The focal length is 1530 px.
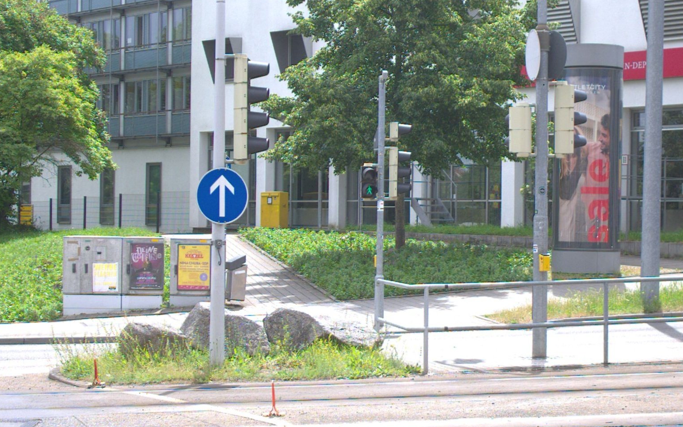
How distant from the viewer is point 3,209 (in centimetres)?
5043

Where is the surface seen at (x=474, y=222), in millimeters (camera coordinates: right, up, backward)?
(3995, -275, -45688)

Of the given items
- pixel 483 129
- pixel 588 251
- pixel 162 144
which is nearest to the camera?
pixel 588 251

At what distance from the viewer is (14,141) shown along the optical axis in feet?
158

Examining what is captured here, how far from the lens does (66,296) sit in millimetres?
31083

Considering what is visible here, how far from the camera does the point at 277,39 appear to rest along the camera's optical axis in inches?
2050

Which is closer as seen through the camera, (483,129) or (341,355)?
(341,355)

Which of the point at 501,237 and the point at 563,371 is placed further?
the point at 501,237

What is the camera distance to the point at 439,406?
522 inches

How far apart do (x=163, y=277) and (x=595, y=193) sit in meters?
9.16

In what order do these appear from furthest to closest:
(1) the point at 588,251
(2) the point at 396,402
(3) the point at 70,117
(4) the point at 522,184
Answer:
(3) the point at 70,117, (4) the point at 522,184, (1) the point at 588,251, (2) the point at 396,402

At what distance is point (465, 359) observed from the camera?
789 inches

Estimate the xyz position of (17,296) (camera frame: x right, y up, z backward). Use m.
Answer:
(-6.84, -1.75, -32.21)

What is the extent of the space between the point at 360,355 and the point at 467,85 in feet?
52.6

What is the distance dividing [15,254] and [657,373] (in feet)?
99.2

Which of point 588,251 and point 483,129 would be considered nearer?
point 588,251

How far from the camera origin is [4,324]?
29117 mm

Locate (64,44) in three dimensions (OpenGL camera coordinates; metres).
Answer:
(-9.80, 5.95, -54.09)

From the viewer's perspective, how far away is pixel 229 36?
5406 cm

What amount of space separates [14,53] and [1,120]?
4335mm

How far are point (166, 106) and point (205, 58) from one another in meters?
3.89

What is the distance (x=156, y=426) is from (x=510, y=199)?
114 ft

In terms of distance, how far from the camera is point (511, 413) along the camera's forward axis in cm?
1271
